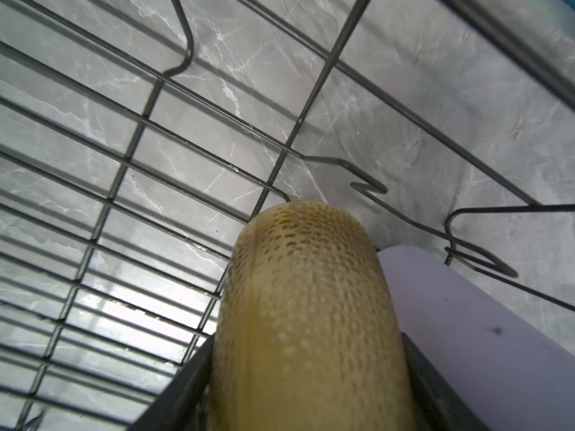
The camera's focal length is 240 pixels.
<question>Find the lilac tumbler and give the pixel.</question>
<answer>(467, 317)</answer>
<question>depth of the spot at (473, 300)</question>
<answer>10.8 cm</answer>
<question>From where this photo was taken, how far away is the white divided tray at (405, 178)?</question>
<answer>I don't see the white divided tray anywhere in the frame.</answer>
